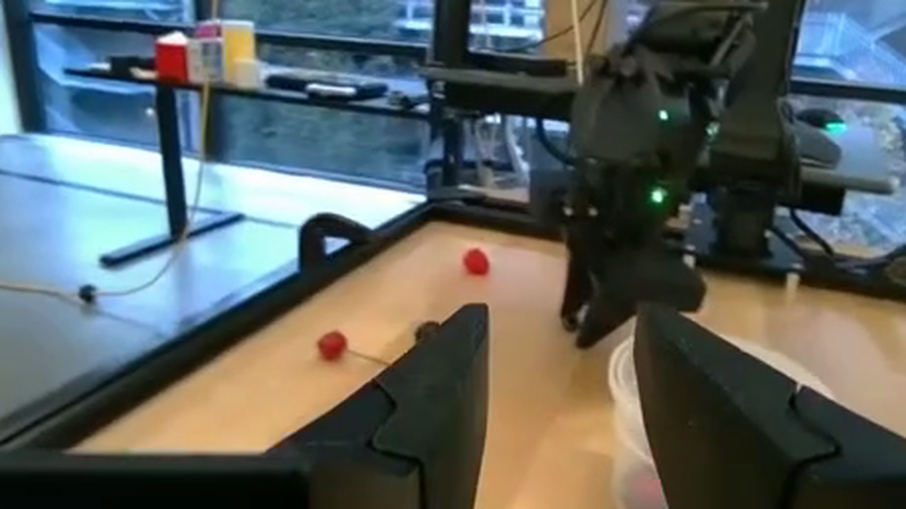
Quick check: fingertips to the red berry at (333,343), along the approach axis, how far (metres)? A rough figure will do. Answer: Around 0.31 m.
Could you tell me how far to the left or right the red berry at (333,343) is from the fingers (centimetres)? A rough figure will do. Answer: Left 14 cm.
